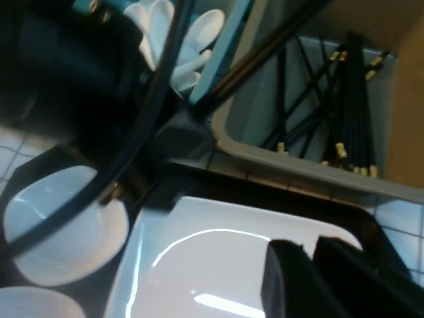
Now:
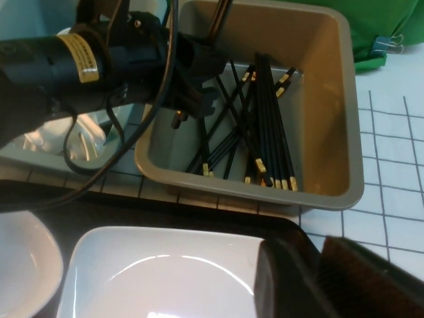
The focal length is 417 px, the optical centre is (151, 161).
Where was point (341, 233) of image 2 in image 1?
[419, 230]
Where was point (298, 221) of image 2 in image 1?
[373, 213]
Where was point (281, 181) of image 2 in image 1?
[361, 168]
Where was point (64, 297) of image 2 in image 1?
[126, 257]
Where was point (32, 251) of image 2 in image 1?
[99, 210]
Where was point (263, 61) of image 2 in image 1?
[356, 41]
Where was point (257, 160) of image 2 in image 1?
[338, 144]
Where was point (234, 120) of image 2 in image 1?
[317, 100]
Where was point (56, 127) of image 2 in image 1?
hidden
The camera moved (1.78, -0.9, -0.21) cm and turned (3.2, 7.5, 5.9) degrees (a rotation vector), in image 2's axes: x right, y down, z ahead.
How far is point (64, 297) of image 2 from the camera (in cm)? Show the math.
In image 1: (126, 257)
Lens distortion: small
Corrected for the turn = (126, 257) rotated by (-3.2, -7.5, -5.9) degrees = (81, 289)
Parallax in x = 81 − 64 = 17 px
Pixels from centre = 81 − 151 = -70 px
Depth = (focal length × move right − pixels from centre × move ahead) ÷ parallax = (417 × 1.78 − (-70) × (-0.21)) ÷ 17 = (742.26 − 14.7) ÷ 17 = 727.56 ÷ 17 = 42.8 cm
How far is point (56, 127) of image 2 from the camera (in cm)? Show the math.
In image 1: hidden, so can't triangulate
Depth by eye ≈ 48.4 cm
